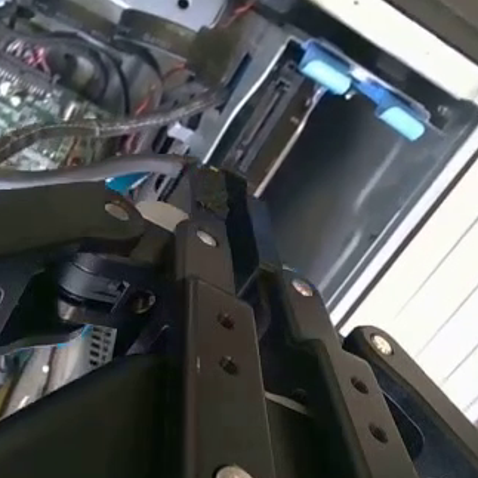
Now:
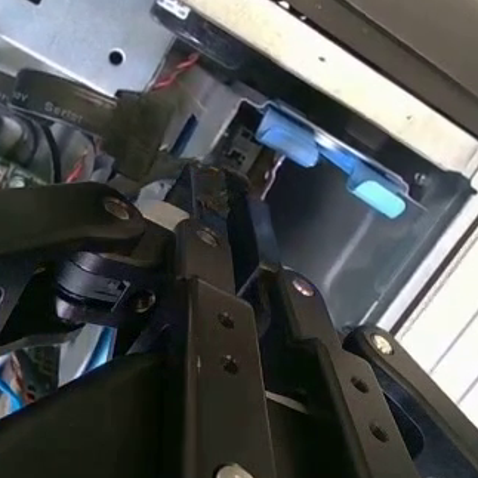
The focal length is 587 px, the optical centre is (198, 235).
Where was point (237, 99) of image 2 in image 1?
[286, 38]
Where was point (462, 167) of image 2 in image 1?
[473, 96]
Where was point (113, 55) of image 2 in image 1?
[181, 1]
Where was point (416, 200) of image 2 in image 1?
[437, 127]
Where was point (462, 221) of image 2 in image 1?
[472, 142]
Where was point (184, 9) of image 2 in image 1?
out of view
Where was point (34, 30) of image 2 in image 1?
out of view
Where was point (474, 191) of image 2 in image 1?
out of view
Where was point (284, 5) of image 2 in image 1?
out of view
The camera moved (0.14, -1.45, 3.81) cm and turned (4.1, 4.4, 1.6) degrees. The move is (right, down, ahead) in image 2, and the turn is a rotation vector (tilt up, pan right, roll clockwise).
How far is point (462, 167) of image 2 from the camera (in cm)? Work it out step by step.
In image 1: (473, 96)
Lens distortion: small
Corrected for the turn = (473, 96) rotated by (-4.1, -4.4, -1.6) degrees = (413, 137)
Parallax in x = 413 - 462 = -49 px
Pixels from centre = 413 - 198 = 215 px
Depth = (focal length * move right - pixels from centre * move ahead) / parallax = (587 * 0.14 - 215 * 3.81) / (-49) = (82.18 - 819.15) / (-49) = -736.97 / (-49) = 15.0 cm
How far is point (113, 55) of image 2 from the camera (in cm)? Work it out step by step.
In image 1: (181, 1)
Lens distortion: small
Corrected for the turn = (181, 1) rotated by (-4.1, -4.4, -1.6) degrees = (131, 48)
Parallax in x = 131 - 113 = 18 px
Pixels from centre = 131 - 198 = -67 px
Depth = (focal length * move right - pixels from centre * move ahead) / parallax = (587 * 0.14 - (-67) * 3.81) / 18 = (82.18 - (-255.27)) / 18 = 337.45 / 18 = 18.7 cm
